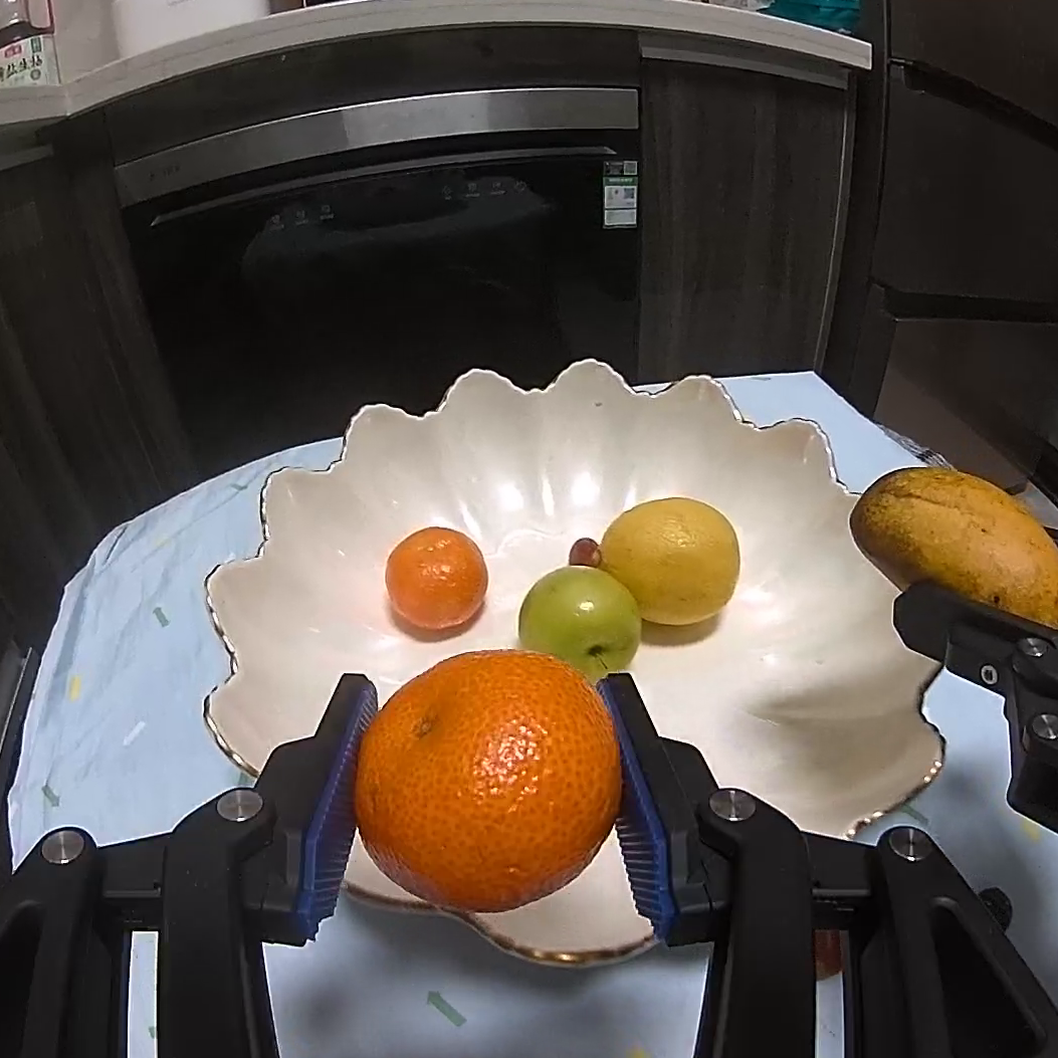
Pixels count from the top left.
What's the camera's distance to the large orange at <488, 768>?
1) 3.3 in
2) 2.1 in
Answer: 1) 3.3 in
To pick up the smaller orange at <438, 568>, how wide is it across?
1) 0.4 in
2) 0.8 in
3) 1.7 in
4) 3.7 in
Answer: 3) 1.7 in
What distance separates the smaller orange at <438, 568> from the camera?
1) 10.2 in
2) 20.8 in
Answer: 1) 10.2 in
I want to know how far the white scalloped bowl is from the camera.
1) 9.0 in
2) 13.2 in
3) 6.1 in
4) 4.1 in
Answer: 1) 9.0 in
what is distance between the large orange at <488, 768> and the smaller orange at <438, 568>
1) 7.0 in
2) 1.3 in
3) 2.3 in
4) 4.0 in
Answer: 1) 7.0 in
